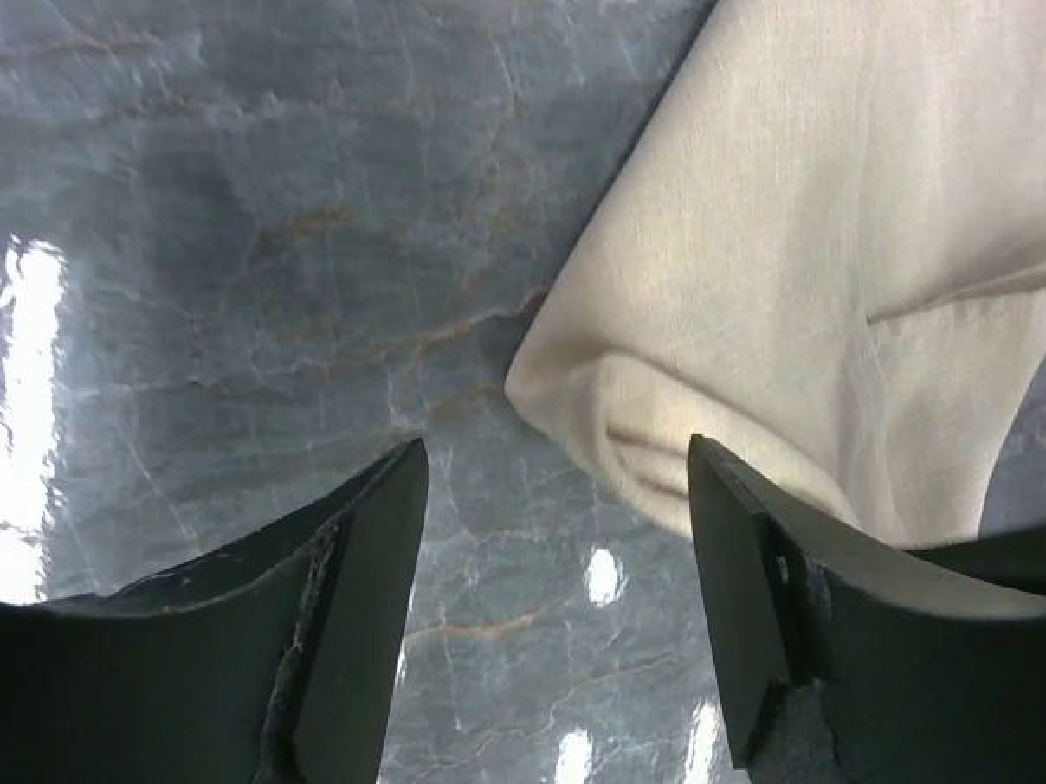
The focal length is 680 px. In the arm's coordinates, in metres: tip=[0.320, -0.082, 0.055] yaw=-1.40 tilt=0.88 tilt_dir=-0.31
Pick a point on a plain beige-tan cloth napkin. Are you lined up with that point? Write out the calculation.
Plain beige-tan cloth napkin: pixel (833, 253)
Where the gripper would land if lowered straight down: (475, 421)
Gap right in the picture ≈ 0.137 m
Gap up in the picture ≈ 0.049 m
Picture right, in the arm's axes = (cos(yaw), sin(yaw)) = (cos(-1.40), sin(-1.40)) = (0.170, -0.985)
Picture up, in the arm's axes = (-sin(yaw), cos(yaw)) = (0.985, 0.170)
Move = gap right × picture right + gap up × picture up = 0.137 × (0.170, -0.985) + 0.049 × (0.985, 0.170) = (0.072, -0.127) m
Goal = tip + move = (0.320, -0.082) + (0.072, -0.127) = (0.392, -0.209) m
Length of the move = √(0.072² + (-0.127)²) = 0.146 m
Lined up (within 0.02 m)? 0.146 ≥ 0.02, so no
